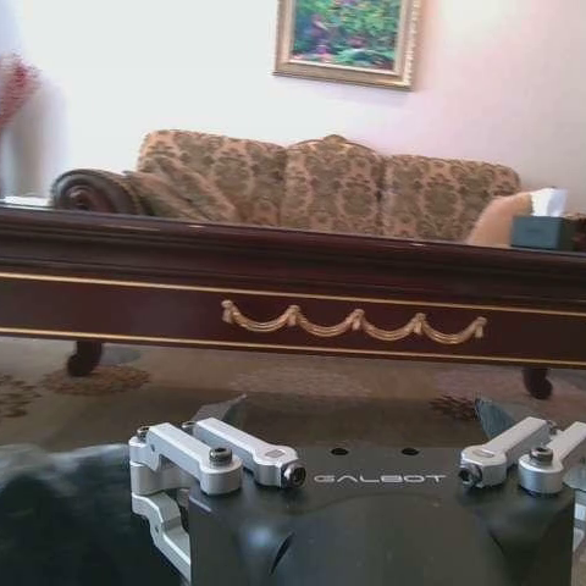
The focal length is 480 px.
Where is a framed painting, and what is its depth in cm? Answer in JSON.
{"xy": [352, 42], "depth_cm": 270.3}
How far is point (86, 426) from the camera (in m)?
1.135
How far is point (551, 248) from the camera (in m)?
1.154
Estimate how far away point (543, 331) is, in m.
0.855
